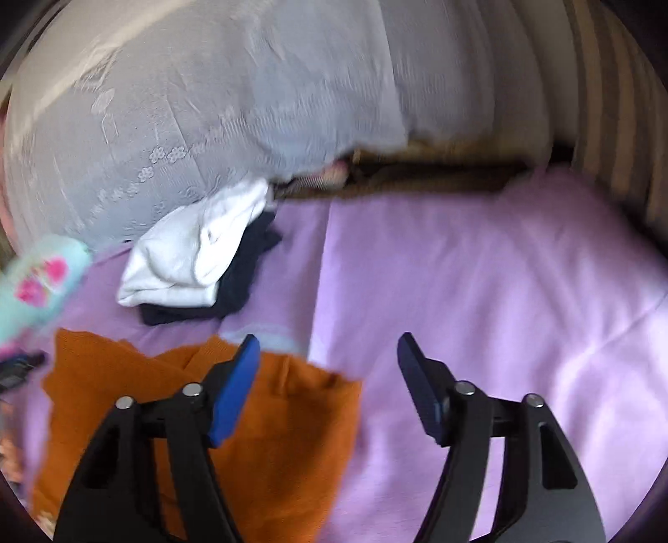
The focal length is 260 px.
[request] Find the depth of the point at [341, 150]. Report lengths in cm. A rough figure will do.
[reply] Approximately 46 cm.
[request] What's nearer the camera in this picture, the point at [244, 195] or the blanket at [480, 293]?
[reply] The blanket at [480, 293].
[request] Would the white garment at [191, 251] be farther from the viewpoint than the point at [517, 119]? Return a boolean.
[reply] False
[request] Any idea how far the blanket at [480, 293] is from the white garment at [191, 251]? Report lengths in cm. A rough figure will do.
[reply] Approximately 31 cm.
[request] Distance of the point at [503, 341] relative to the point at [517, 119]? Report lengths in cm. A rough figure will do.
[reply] Approximately 56 cm.
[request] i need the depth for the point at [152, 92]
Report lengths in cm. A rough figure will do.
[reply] Approximately 38 cm.
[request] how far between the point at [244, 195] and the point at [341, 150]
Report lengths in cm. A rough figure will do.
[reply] Approximately 23 cm.
